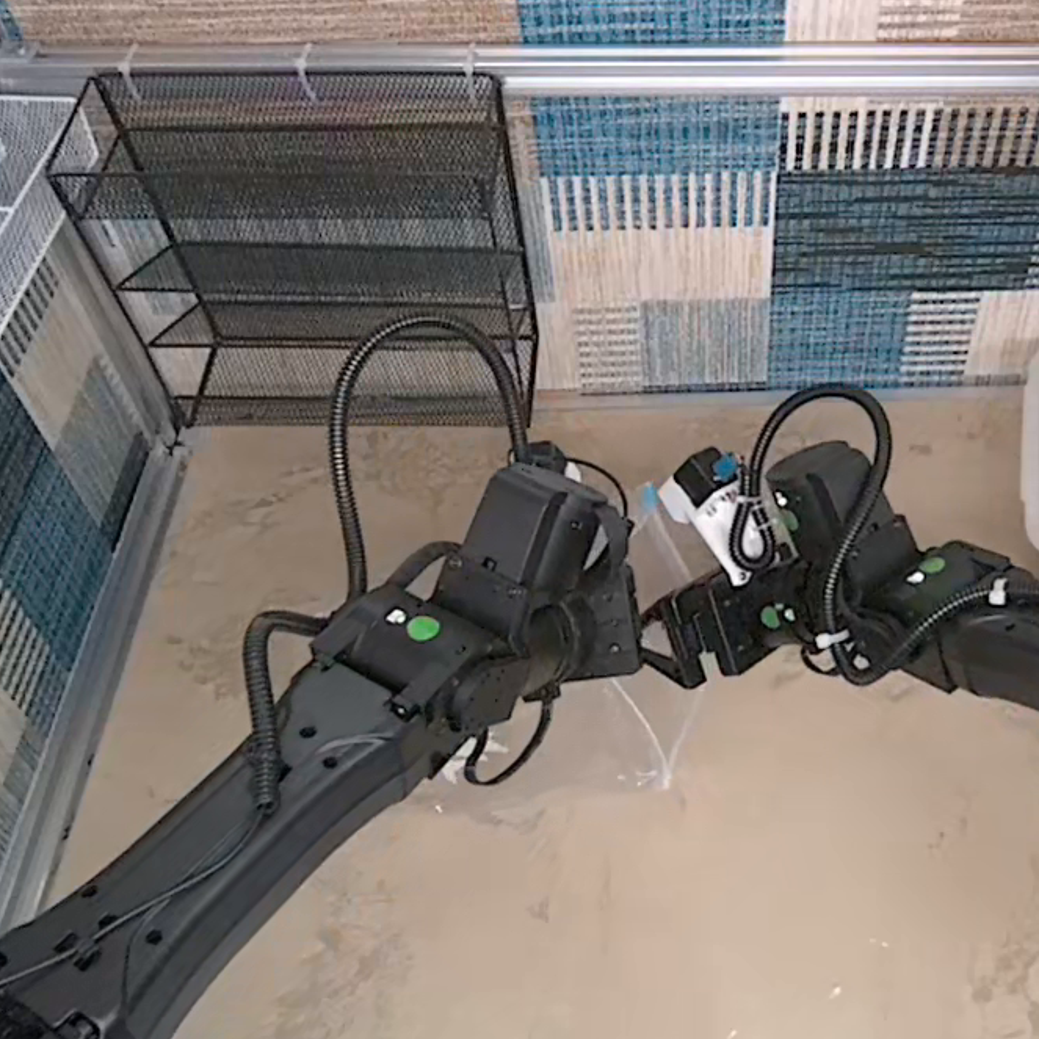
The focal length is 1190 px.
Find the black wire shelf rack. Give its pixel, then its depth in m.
(290, 248), 1.112 m
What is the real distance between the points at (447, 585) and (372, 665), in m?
0.077
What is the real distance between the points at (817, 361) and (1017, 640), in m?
0.656
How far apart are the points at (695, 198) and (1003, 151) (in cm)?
27.9
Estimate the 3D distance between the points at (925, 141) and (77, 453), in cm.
82.8
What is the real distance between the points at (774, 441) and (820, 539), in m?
0.098
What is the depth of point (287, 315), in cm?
117.7
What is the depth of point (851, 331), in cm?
121.4
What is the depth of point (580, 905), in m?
0.898
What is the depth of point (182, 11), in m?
0.931
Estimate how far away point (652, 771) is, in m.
0.782
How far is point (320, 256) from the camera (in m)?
1.121
